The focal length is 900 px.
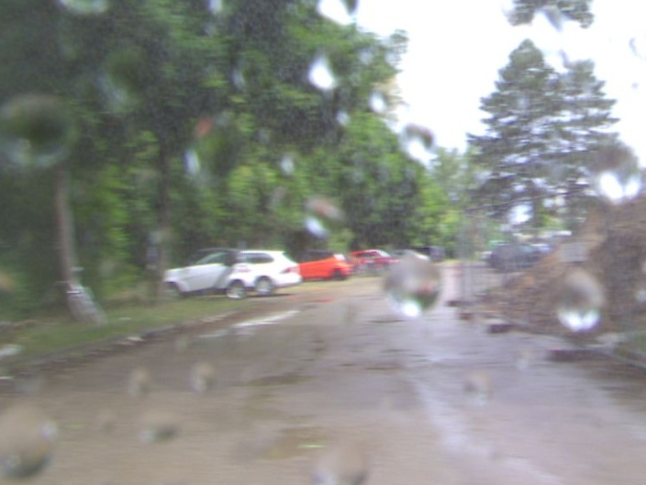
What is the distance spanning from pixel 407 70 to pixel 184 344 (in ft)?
36.4

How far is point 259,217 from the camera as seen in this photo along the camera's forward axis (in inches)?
1562

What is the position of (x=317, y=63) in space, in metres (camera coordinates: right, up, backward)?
(-0.07, 3.75, -19.98)

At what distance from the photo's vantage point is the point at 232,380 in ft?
33.6

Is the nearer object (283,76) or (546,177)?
(283,76)

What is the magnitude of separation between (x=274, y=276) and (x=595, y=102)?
44.1 metres

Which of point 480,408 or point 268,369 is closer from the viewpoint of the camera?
point 480,408

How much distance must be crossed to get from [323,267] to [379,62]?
24417 millimetres

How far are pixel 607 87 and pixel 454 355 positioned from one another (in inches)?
2437

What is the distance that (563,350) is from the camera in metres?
10.6

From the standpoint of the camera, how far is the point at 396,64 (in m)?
23.0

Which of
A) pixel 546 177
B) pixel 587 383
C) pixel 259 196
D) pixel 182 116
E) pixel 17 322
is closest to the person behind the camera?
pixel 587 383

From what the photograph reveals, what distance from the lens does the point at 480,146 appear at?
7340 cm

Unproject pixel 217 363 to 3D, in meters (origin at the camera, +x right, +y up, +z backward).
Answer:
(-1.27, -1.45, -11.66)

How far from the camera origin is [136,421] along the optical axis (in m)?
8.05

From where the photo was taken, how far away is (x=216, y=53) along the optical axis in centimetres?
1618

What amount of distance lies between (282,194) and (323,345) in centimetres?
2660

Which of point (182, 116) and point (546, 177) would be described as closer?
point (182, 116)

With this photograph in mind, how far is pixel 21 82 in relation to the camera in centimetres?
1938

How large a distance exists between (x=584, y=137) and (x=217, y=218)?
43.2 meters

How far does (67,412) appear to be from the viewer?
8592 millimetres

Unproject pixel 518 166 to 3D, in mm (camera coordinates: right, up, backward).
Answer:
(15338, 5756, -69218)

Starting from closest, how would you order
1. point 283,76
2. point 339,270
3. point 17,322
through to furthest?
1. point 17,322
2. point 283,76
3. point 339,270
